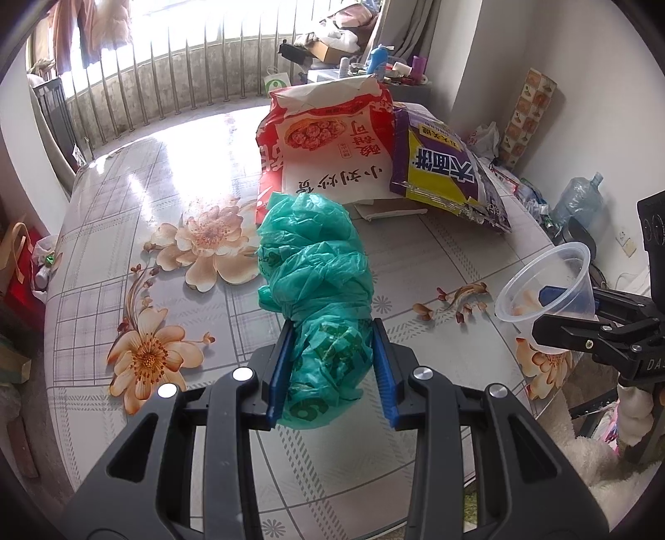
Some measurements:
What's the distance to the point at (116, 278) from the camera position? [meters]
I'd estimate 0.174 m.
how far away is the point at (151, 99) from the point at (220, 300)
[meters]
It's about 2.337 m.
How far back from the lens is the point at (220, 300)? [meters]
Approximately 0.177 m.
